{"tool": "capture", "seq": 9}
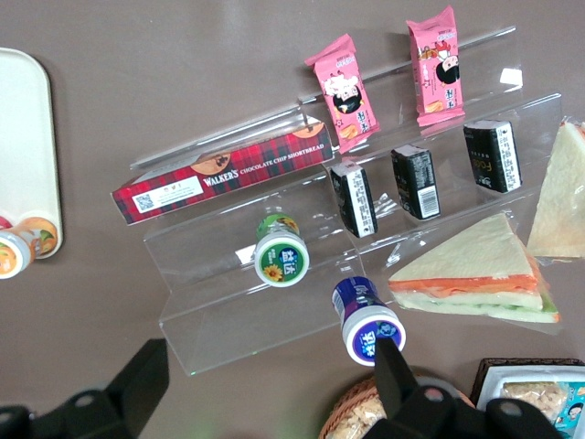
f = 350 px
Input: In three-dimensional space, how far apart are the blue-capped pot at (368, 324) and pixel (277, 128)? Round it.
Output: 28 cm
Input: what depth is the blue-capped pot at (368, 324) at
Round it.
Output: 31 cm
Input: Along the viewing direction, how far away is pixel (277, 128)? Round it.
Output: 46 cm
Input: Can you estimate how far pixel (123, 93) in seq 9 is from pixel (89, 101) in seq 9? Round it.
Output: 4 cm
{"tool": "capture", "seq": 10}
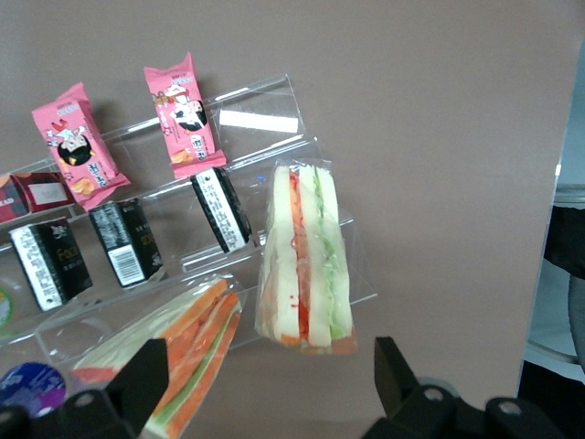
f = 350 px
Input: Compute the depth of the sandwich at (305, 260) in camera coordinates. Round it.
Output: 23 cm
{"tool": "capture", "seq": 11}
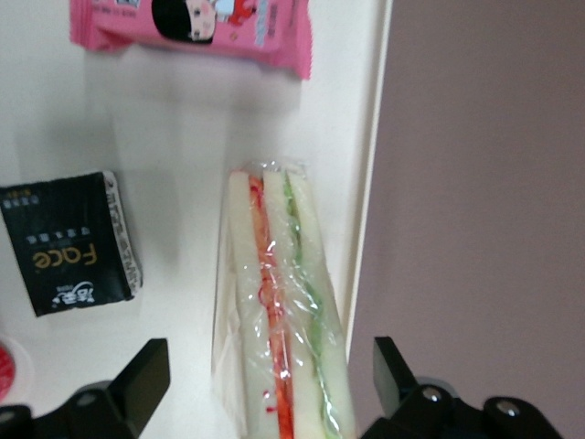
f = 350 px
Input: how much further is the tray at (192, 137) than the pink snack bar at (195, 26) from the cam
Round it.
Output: 4 cm
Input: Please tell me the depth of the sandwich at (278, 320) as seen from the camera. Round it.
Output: 16 cm
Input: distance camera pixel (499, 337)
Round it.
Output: 26 cm
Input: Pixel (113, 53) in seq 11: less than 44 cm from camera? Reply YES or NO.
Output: YES
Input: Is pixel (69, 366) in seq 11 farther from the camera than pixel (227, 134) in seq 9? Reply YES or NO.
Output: NO
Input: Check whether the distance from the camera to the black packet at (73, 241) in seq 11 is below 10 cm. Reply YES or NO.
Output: NO
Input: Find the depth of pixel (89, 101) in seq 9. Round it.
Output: 44 cm
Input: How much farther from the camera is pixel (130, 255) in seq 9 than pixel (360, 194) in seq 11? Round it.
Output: 28 cm
